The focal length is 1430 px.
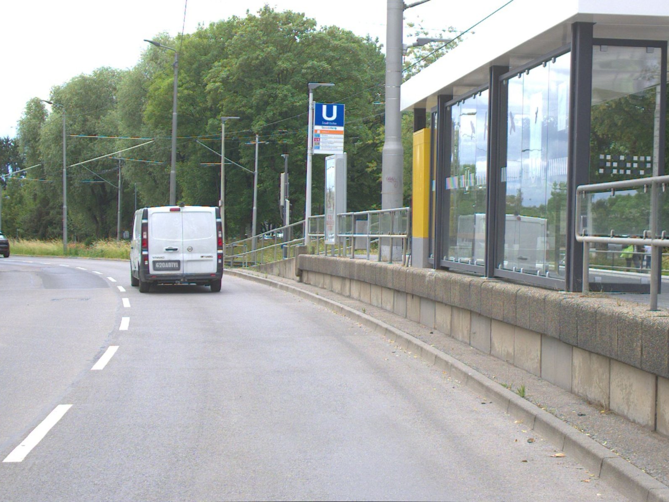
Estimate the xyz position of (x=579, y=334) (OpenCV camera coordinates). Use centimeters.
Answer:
(193, 66, 1131)

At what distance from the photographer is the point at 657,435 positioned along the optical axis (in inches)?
372

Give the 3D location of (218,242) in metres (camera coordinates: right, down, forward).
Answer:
(-2.53, -0.19, 31.35)

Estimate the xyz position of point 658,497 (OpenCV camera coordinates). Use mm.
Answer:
(1707, 1288, 7563)

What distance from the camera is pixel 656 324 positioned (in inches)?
364

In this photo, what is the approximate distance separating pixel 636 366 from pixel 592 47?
3466 millimetres

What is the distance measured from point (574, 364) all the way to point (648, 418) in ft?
7.47

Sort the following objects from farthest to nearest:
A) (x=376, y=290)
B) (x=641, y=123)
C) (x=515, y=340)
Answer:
1. (x=641, y=123)
2. (x=376, y=290)
3. (x=515, y=340)

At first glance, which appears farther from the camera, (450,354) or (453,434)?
(450,354)

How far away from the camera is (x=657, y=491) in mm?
7745

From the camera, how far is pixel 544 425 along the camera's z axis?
34.8 ft

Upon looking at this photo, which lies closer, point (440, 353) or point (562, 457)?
point (562, 457)

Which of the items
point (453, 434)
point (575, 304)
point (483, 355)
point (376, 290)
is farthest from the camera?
point (376, 290)

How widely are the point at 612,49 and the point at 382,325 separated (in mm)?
9518

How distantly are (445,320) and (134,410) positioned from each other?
25.0ft

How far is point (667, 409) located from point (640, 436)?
0.32 m

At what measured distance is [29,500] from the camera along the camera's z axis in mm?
8101

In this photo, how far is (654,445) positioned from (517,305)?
4831 millimetres

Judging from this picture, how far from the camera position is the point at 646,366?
9.38 meters

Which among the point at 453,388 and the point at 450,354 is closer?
the point at 453,388

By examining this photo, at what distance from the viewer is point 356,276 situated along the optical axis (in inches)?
1078

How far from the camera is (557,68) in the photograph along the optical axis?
13540 mm

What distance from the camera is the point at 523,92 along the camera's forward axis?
15.3 metres
